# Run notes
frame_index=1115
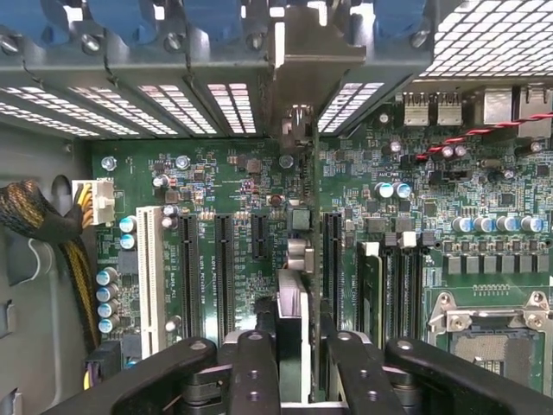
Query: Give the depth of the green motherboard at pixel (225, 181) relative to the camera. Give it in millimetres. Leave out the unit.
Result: 195
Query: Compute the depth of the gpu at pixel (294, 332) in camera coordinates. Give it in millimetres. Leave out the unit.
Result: 120
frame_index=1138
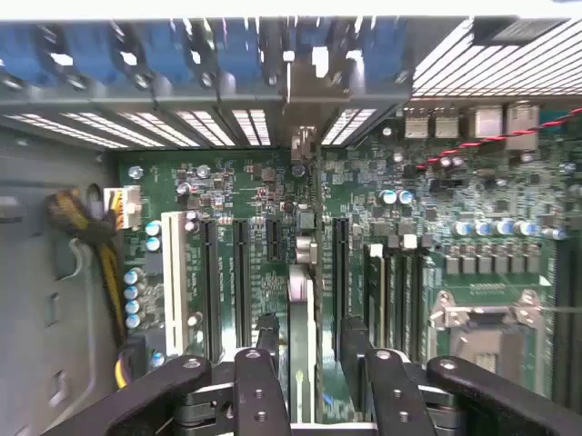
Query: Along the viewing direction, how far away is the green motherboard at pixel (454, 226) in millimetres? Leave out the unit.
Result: 225
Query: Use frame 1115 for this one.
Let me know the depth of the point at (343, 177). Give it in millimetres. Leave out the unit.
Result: 196
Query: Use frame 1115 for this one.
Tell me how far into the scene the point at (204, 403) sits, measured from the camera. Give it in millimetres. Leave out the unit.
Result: 93
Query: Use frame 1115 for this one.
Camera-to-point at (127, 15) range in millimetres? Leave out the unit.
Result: 73
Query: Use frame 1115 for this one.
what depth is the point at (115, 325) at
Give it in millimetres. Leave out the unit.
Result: 193
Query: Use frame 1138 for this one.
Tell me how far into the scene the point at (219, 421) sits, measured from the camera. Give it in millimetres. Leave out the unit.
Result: 92
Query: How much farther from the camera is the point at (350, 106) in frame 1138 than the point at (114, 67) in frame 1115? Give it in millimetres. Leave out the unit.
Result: 40
